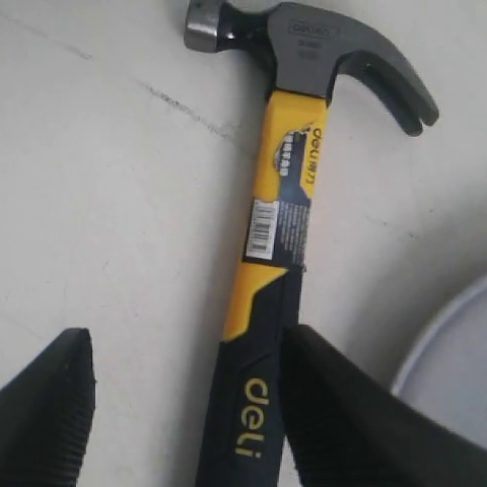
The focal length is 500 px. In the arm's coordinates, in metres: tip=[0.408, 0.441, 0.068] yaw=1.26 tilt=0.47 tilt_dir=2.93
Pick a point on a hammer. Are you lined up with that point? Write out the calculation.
Hammer: at (303, 45)
Where the gripper would land: (191, 330)
Gap right in the picture ≈ 0.043 m
Gap up in the picture ≈ 0.115 m
Picture right, in the arm's axes = (cos(yaw), sin(yaw)) = (cos(1.26), sin(1.26)) = (0.306, 0.952)
Picture up, in the arm's axes = (-sin(yaw), cos(yaw)) = (-0.952, 0.306)
Move = gap right × picture right + gap up × picture up = 0.043 × (0.306, 0.952) + 0.115 × (-0.952, 0.306) = (-0.096, 0.076) m
Target = tip + move = (0.408, 0.441) + (-0.096, 0.076) = (0.312, 0.517) m
Distance to move = √((-0.096)² + 0.076²) = 0.122 m
Lined up (within 0.02 m)? 0.122 ≥ 0.02, so no
